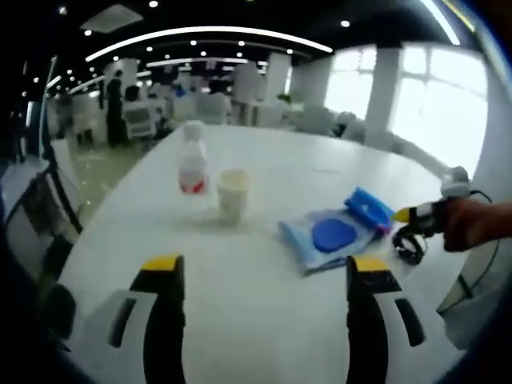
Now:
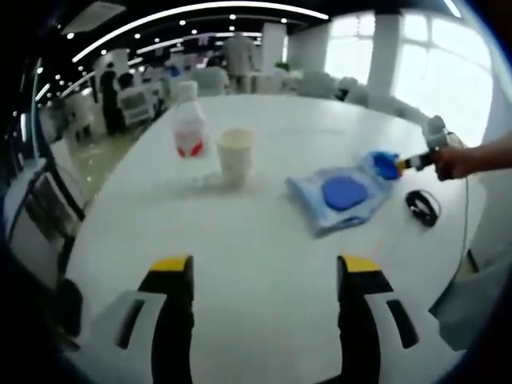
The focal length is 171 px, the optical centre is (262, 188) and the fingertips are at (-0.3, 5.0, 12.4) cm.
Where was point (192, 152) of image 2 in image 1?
[193, 189]
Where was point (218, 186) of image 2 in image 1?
[214, 222]
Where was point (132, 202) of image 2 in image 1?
[132, 224]
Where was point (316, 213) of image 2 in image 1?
[305, 255]
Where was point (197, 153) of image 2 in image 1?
[198, 190]
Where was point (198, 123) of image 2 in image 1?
[201, 163]
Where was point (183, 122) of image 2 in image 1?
[188, 160]
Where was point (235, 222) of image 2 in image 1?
[229, 257]
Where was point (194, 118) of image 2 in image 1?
[198, 158]
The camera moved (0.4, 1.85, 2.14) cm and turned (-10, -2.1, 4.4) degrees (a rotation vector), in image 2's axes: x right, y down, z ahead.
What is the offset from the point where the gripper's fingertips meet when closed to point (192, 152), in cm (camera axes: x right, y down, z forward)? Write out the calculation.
Match in image 1: (193, 189)
Lens distortion: too large to triangulate
Depth ≈ 23.7 cm
Right of the camera ≈ -10.5 cm
Down from the camera ≈ -5.4 cm
Offset = (right, down, depth) − fingertips = (-10.5, -5.4, 23.7) − (-0.3, 5.0, 12.4) = (-10.2, -10.4, 11.3) cm
Would the fingertips close on that exact spot? no
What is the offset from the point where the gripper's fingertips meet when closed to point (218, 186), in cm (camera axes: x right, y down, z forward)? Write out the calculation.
Match in image 1: (214, 222)
Lens distortion: small
With the camera's turn undone = (214, 222) rotated by (10, 2.1, -4.4) degrees = (223, 195)
Shift in y = 195 − 186 = 9 px, too small to triangulate
Depth ≈ 29.1 cm
Right of the camera ≈ -7.8 cm
Down from the camera ≈ -0.2 cm
Offset = (right, down, depth) − fingertips = (-7.8, -0.2, 29.1) − (-0.3, 5.0, 12.4) = (-7.5, -5.2, 16.7) cm
Would the fingertips close on that exact spot? no
